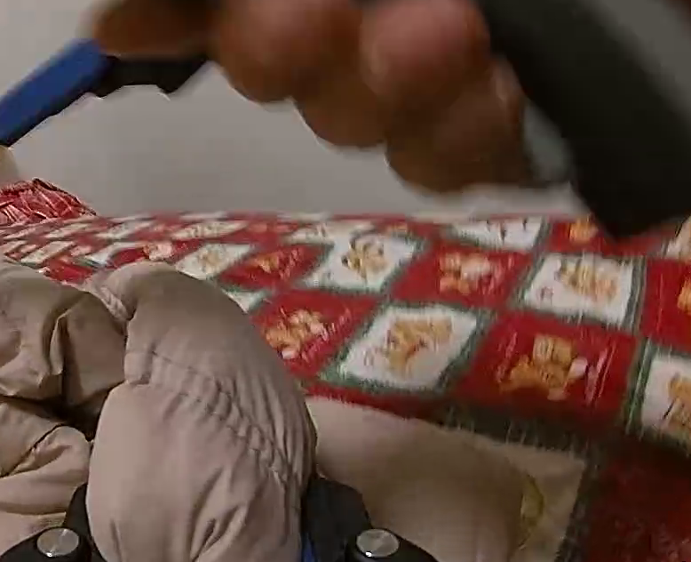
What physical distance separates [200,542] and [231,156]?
1.732m

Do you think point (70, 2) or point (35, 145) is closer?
point (70, 2)

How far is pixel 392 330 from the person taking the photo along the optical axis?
36.1 centimetres

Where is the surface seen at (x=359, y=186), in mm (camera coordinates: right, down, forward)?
(45, -274, 1596)

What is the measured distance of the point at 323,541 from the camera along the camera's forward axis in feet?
0.299

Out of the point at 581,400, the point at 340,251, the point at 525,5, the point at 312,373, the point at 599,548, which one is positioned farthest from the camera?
the point at 340,251

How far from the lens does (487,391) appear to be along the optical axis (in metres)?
0.284

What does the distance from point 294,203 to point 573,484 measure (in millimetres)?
1544

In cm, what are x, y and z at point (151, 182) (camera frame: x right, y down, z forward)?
(-69.4, -36.3, 188.4)

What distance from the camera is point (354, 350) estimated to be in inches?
13.86

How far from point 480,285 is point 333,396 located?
13.6 cm

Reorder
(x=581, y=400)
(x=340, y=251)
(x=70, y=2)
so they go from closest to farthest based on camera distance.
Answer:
(x=581, y=400) → (x=340, y=251) → (x=70, y=2)

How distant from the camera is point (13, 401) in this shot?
0.389 feet

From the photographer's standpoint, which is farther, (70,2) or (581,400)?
(70,2)

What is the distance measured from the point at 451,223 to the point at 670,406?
0.286 m

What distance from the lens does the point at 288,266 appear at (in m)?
0.493

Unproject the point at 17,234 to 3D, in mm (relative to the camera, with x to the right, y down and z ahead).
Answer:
(-672, -102, 988)

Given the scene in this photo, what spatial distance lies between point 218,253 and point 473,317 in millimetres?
314

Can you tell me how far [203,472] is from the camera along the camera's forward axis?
9.1 cm

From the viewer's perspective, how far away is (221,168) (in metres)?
1.756

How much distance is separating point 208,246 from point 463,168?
534 millimetres

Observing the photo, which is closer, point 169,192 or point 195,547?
point 195,547

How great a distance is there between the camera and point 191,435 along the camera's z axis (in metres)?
0.095
